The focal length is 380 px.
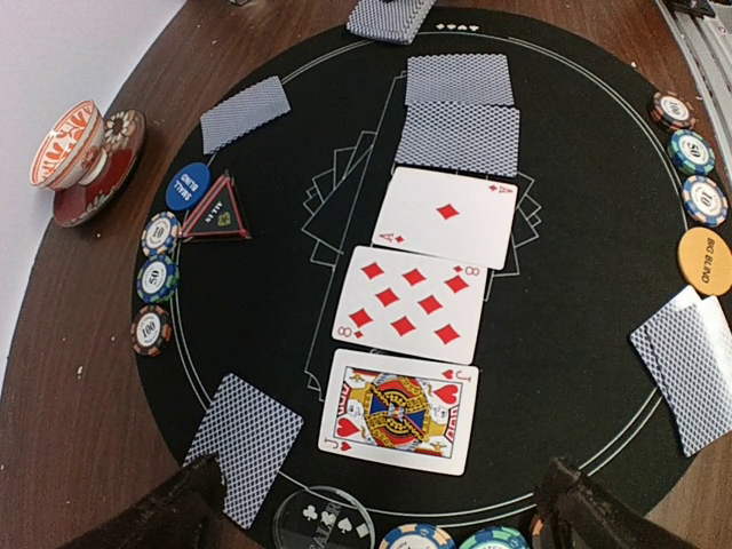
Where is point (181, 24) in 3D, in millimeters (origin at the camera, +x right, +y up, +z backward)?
(-303, 407, -451)

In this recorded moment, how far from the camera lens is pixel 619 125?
9.31 inches

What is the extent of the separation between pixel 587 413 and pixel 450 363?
0.085 metres

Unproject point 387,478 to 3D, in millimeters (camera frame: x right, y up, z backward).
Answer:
(6, -108, -198)

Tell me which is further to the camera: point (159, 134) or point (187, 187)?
point (159, 134)

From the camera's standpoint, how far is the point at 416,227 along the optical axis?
243 mm

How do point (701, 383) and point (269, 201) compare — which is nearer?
point (701, 383)

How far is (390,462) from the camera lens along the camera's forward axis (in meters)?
0.200

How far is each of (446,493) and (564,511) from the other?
0.127 metres

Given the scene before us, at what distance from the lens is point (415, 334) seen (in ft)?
0.725

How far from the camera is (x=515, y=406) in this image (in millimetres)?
196

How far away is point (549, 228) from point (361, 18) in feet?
0.897

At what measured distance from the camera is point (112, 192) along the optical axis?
0.313 m

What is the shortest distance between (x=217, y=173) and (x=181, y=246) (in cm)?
7.0

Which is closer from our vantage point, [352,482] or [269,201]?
[352,482]

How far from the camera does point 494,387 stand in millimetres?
202

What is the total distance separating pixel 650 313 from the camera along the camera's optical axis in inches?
7.58
